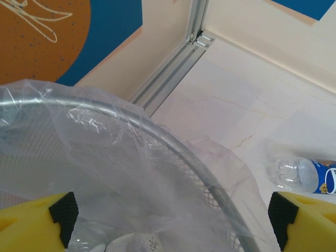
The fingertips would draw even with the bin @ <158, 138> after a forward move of 4.0 centimeters.
